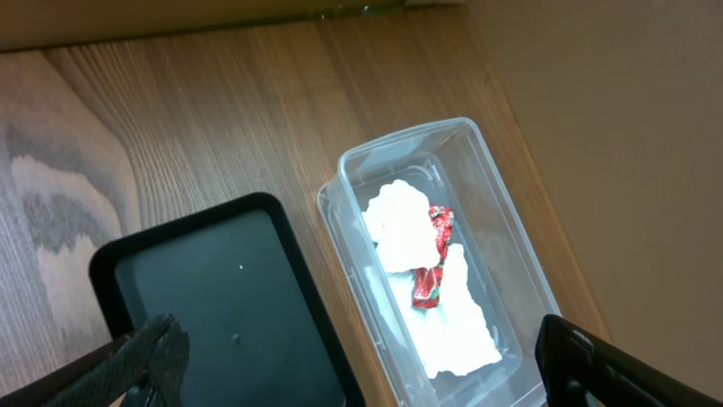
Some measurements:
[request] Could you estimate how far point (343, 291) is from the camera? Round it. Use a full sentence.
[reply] In camera coordinates, point (343, 291) has a depth of 44cm.
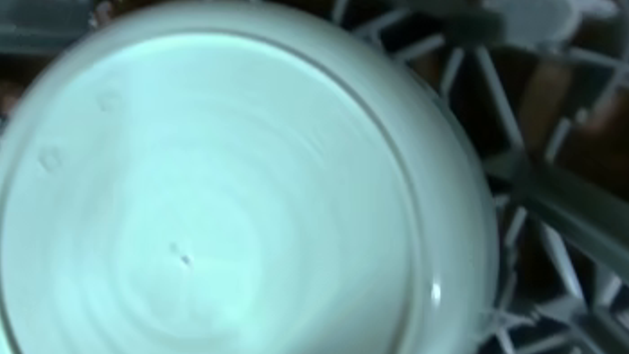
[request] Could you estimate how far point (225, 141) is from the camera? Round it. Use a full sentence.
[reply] In camera coordinates, point (225, 141) has a depth of 10cm.
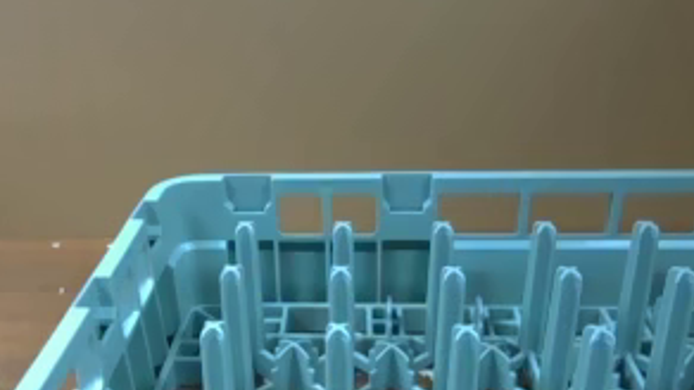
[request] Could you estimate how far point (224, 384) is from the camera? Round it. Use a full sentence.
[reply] In camera coordinates, point (224, 384) has a depth of 33cm.
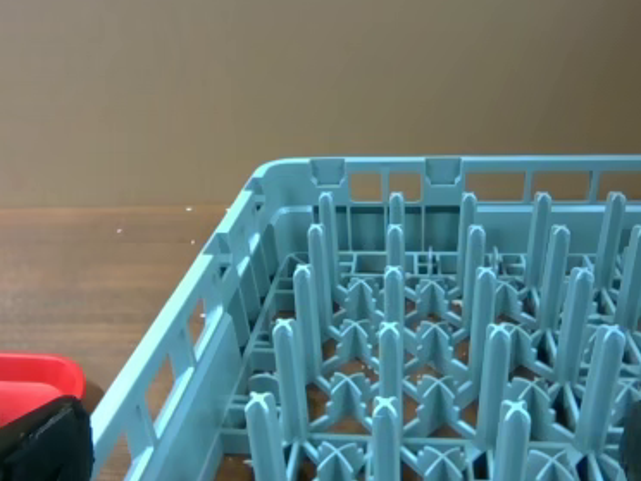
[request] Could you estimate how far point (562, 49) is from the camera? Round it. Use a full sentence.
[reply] In camera coordinates, point (562, 49) has a depth of 53cm.
